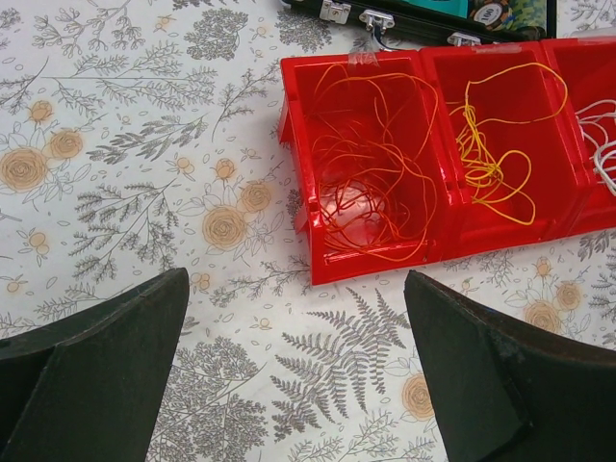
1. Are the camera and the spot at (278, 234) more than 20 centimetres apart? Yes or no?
Yes.
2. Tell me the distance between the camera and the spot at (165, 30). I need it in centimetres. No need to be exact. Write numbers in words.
Thirty-seven centimetres.
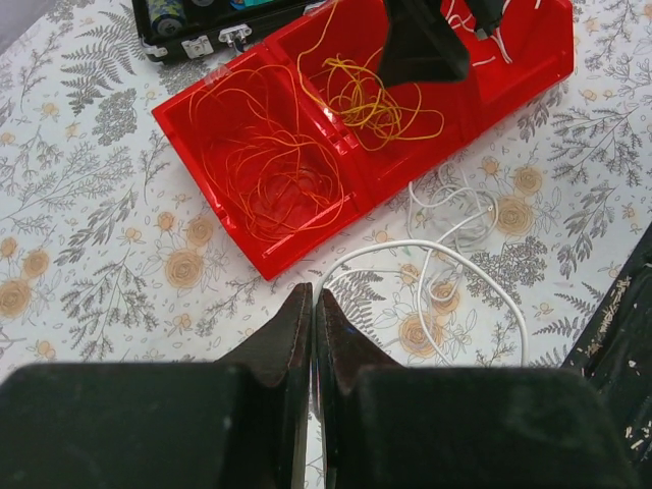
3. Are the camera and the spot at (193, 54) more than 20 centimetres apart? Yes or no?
Yes.
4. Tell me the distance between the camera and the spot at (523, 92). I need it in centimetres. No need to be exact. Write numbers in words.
Thirty-eight centimetres.
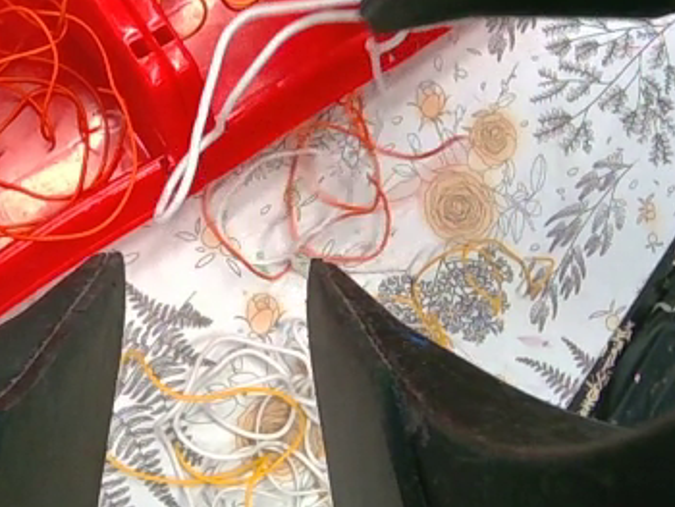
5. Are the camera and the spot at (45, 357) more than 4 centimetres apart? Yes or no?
Yes.
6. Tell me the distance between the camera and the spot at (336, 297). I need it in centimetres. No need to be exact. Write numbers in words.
Twelve centimetres.
